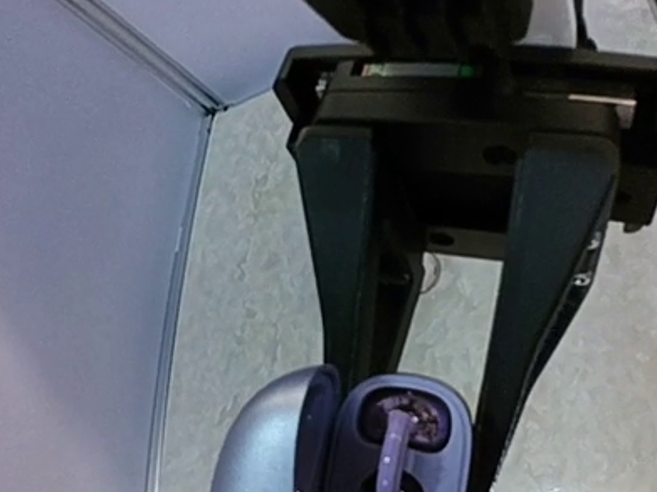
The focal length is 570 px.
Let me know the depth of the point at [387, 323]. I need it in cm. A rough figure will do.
15 centimeters.
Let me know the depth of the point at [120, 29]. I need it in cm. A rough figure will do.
85 centimeters.
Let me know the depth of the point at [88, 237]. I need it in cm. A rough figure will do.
74 centimeters.
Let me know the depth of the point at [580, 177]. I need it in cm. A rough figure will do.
11 centimeters.
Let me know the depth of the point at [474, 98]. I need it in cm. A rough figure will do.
12 centimeters.
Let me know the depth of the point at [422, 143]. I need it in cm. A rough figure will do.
13 centimeters.
